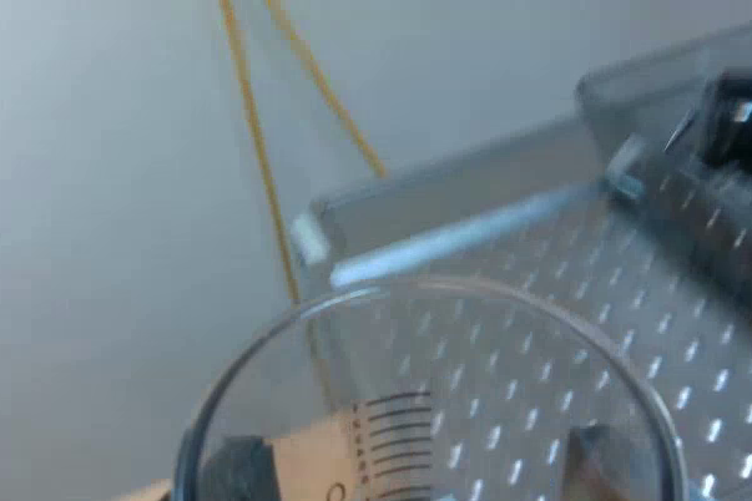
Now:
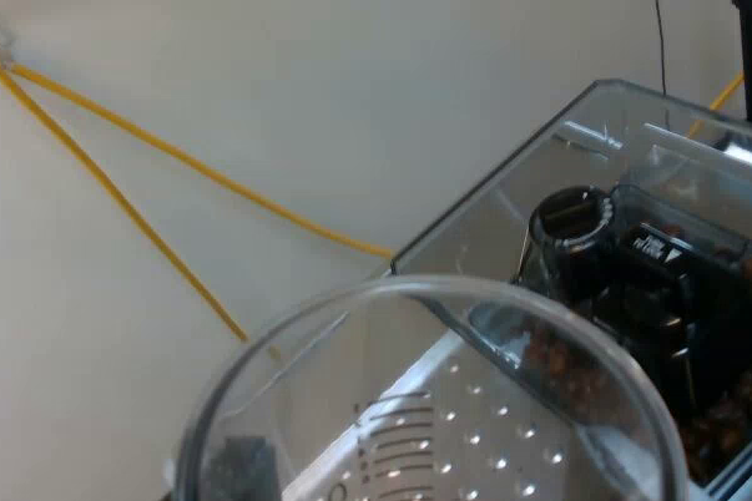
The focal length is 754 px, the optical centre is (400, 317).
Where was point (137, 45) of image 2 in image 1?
out of view
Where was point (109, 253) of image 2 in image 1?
[211, 136]
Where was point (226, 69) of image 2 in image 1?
[376, 19]
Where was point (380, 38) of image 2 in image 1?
[513, 51]
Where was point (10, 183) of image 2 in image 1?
[158, 36]
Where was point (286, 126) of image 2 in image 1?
[403, 93]
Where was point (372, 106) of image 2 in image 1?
[481, 109]
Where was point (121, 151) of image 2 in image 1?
[260, 51]
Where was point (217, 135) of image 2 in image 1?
[343, 74]
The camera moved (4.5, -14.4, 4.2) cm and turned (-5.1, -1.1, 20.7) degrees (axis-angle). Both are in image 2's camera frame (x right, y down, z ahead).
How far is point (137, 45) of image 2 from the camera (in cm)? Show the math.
Match in image 1: out of view, so can't triangulate
Estimated depth ≈ 87.8 cm
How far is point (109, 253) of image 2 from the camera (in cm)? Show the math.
Match in image 1: (211, 136)
Lens distortion: small
Without the rotation = (211, 136) rotated by (5.1, 1.1, -20.7) degrees = (158, 144)
Shift in y = 144 - 253 = -109 px
Pixels from centre = 144 - 317 = -173 px
Depth = (focal length · move down - pixels from centre · move ahead) / shift = (754 · (-14.4) - (-173) · 4.2) / (-109) = (-10857.6 - (-726.6)) / (-109) = -10131 / (-109) = 92.9 cm
